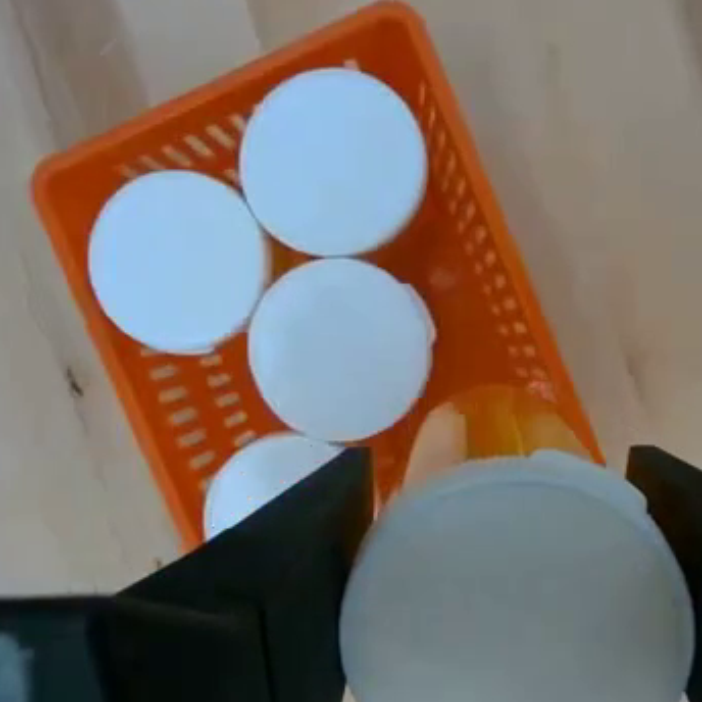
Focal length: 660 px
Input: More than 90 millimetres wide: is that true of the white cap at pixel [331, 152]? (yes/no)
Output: no
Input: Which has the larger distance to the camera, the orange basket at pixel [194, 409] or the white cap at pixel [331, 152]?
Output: the orange basket
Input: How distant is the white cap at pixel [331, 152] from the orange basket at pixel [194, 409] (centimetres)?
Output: 9.0 centimetres
